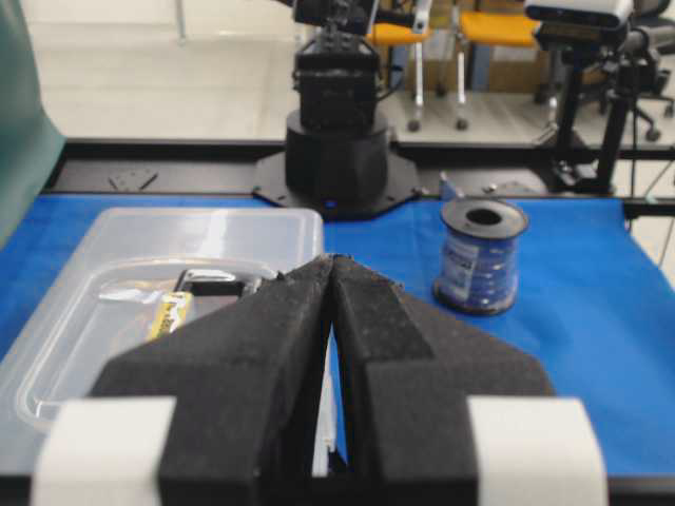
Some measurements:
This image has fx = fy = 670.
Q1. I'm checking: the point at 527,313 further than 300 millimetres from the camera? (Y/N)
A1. N

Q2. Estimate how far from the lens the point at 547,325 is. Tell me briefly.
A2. Roughly 114 millimetres from the viewpoint.

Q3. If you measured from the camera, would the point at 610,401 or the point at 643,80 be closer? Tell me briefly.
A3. Should be the point at 610,401.

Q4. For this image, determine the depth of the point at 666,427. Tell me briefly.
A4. I'd say 87 millimetres.

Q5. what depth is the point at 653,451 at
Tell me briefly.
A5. Its depth is about 88 millimetres.

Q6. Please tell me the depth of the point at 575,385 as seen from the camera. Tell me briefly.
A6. 104 millimetres from the camera.

